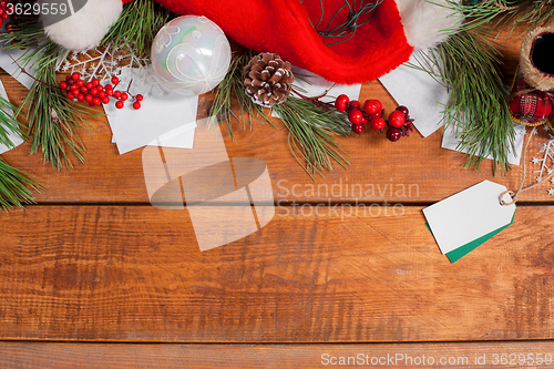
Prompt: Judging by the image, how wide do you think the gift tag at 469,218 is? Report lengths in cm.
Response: It measures about 6 cm.

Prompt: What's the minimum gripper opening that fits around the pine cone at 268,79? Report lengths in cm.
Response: 5 cm, roughly.

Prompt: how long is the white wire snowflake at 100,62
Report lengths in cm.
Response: Roughly 10 cm at its longest.

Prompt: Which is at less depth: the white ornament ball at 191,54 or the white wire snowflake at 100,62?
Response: The white ornament ball is the nearer one.

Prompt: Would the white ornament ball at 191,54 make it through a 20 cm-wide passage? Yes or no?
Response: Yes

